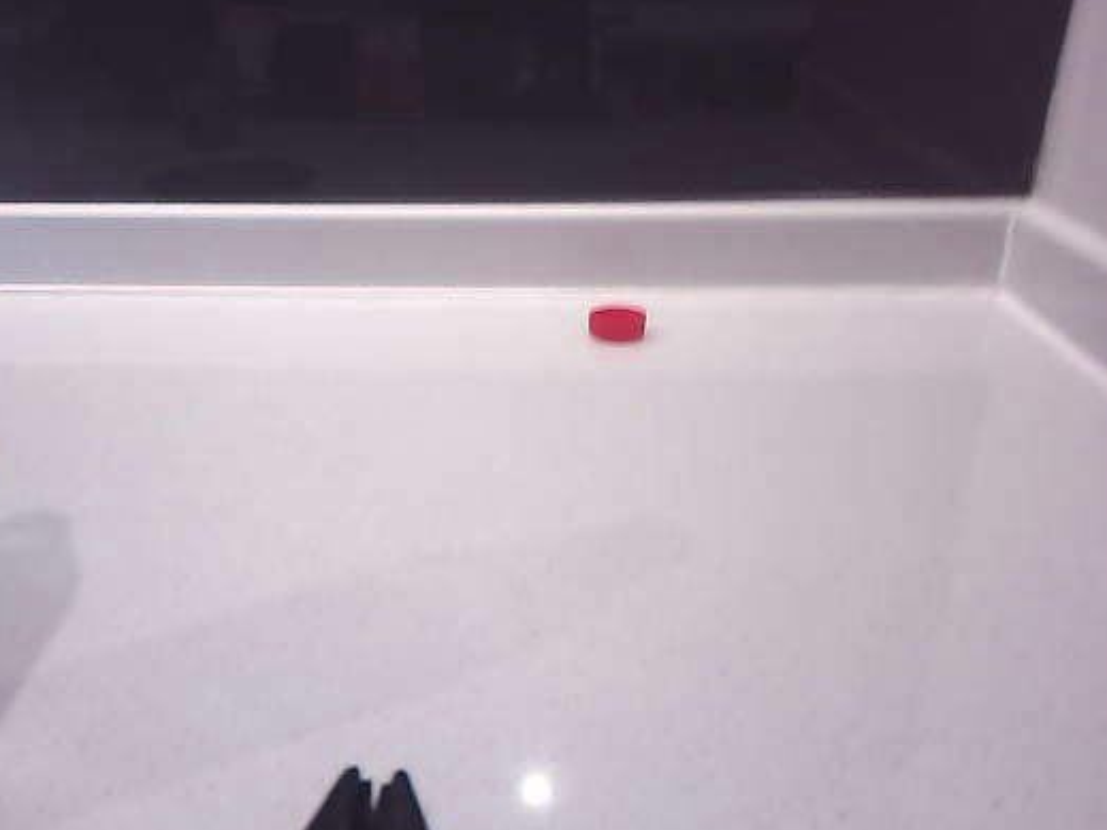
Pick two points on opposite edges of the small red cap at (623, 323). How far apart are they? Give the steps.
Actual span ~ 3.2 cm
Edge pixels: (589, 323), (645, 323)
Span in the image = 645 - 589 = 56 px
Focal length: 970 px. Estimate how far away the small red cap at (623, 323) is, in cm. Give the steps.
Depth = focal length * actual span / span in the image = 970 * 3.2 / 56 = 55.4 cm
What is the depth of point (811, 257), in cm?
63.1
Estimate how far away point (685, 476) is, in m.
0.414
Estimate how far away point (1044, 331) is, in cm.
57.6
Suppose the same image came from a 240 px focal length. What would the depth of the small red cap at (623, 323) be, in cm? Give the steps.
Depth = focal length * actual span / span in the image = 240 * 3.2 / 56 = 13.7 cm
